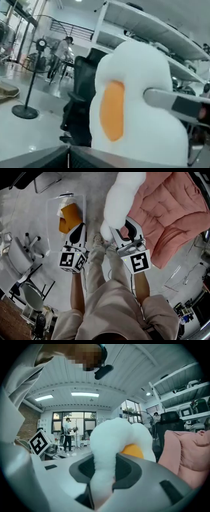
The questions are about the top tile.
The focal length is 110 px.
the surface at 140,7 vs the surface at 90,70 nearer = the surface at 90,70
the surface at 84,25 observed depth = 7.46 m
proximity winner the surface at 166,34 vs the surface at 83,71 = the surface at 83,71
